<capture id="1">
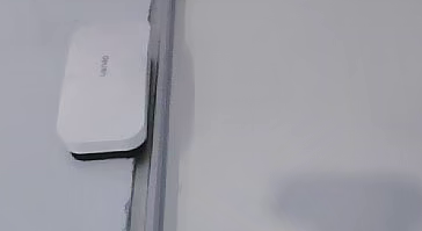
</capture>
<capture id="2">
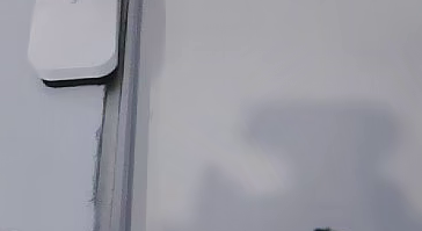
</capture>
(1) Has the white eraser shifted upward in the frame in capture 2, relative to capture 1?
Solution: yes
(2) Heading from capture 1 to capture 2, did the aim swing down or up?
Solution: down
